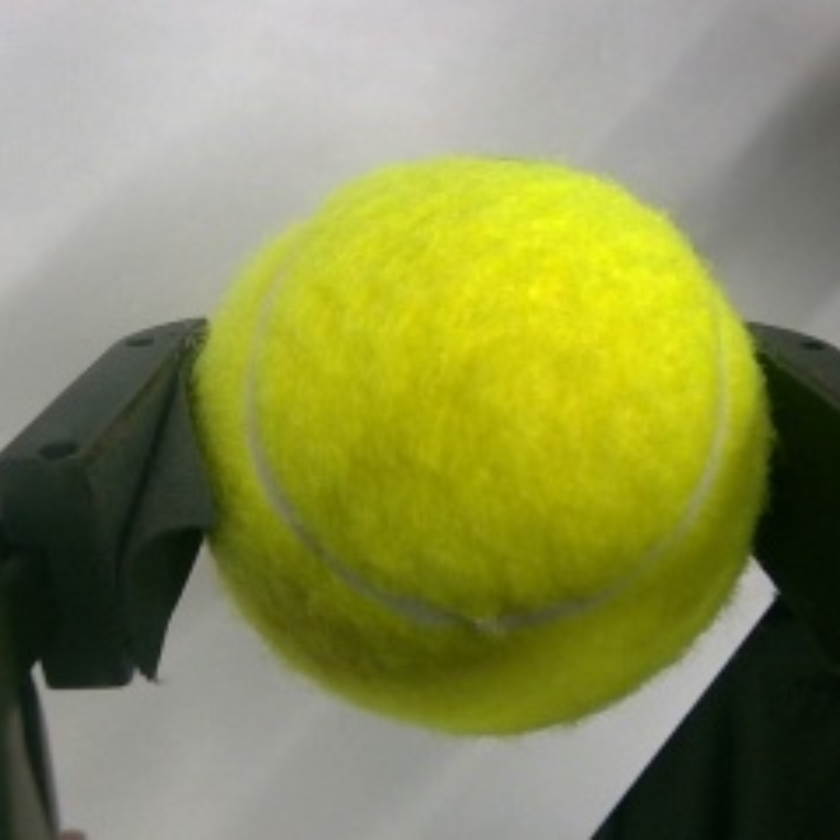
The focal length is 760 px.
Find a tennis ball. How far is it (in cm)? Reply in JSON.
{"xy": [477, 390], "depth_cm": 6.2}
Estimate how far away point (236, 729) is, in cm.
16.5
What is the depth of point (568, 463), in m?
0.06
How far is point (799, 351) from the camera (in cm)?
8.3
